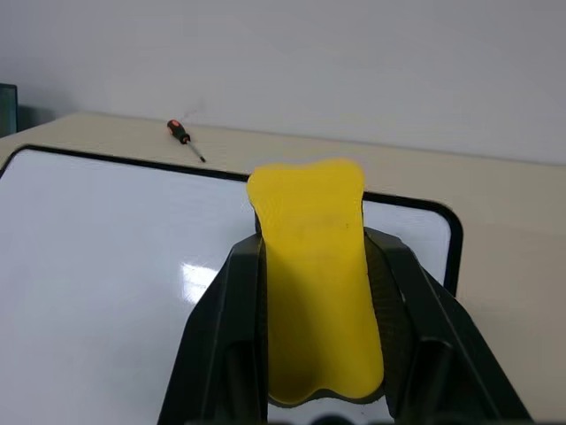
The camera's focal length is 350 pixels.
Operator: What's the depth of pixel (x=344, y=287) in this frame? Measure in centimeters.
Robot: 9.0 cm.
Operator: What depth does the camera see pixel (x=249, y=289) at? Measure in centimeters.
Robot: 7.1 cm.
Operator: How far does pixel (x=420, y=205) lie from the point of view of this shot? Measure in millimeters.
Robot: 149 mm.
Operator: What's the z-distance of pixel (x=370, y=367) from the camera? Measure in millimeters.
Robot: 81 mm.
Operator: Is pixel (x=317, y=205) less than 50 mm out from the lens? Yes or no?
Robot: No.
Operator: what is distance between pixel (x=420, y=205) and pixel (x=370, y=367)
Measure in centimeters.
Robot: 8.8 cm.
